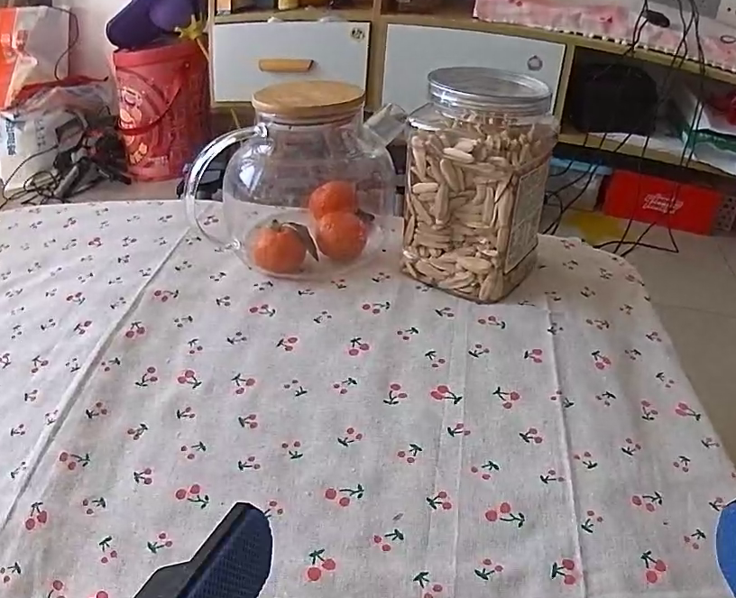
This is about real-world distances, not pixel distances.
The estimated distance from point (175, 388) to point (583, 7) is 111.0 cm.
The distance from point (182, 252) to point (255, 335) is 12.9 cm.
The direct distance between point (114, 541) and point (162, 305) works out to 18.8 cm.
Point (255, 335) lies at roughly 36.5 cm from the camera.
